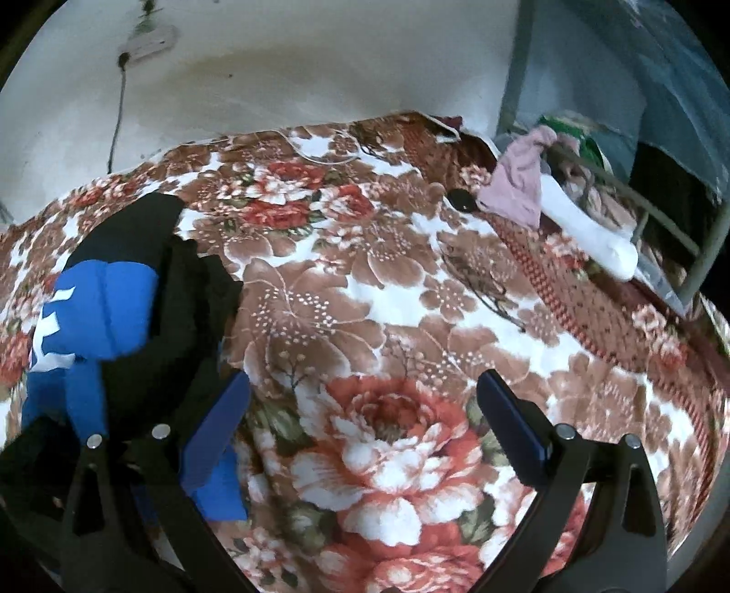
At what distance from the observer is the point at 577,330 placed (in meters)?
0.36

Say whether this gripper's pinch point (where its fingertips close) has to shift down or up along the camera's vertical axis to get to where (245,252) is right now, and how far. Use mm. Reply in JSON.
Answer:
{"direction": "up", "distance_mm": 109}

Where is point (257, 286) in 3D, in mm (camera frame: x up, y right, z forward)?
(15, -146, 362)

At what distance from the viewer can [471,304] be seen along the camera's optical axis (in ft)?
1.26

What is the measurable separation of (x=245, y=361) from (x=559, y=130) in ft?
3.79

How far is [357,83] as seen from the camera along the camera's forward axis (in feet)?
2.13

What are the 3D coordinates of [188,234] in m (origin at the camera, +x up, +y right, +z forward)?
(0.116, -0.328, 0.437)

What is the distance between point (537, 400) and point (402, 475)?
185 millimetres

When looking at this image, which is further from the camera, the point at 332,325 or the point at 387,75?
the point at 387,75

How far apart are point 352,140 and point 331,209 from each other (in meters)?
0.33

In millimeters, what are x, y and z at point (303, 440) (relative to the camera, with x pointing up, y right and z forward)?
(-129, -56, 226)

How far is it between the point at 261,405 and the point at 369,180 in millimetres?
539

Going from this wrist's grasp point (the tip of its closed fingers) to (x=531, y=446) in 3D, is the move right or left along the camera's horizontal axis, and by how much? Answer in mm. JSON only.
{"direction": "right", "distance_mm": 47}

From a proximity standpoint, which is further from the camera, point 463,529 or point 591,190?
point 591,190

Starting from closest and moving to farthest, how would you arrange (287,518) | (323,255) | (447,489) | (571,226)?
(287,518) < (447,489) < (323,255) < (571,226)

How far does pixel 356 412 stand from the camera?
0.824ft

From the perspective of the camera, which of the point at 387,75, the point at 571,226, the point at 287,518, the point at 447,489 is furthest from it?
the point at 387,75

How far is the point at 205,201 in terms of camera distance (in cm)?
52.2

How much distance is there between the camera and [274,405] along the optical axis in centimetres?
24.5

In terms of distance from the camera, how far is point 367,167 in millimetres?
651

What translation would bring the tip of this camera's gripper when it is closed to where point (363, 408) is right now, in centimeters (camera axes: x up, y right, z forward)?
(-7.0, -0.3, 12.7)

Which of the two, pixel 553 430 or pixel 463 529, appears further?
pixel 463 529

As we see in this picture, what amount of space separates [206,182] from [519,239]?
0.74 m

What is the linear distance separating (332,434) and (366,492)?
2.46 inches

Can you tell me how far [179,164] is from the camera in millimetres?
583

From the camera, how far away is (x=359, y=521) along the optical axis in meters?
0.17

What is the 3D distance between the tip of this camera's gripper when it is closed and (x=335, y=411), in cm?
14.3
